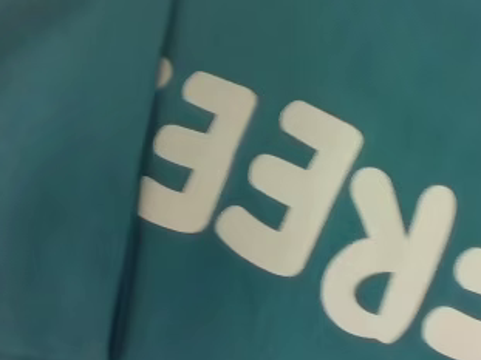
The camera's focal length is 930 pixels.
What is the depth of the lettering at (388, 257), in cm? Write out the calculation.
Physical span ~ 2.9 cm
Edge pixels: (346, 245), (435, 271)
Apparent span = sqrt((435 - 346)**2 + (271 - 245)**2) = 93 px
Distance = focal length * physical span / apparent span = 930 * 2.9 / 93 = 29.0 cm
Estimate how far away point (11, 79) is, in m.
0.357
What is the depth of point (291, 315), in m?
0.287
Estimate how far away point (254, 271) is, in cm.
29.6
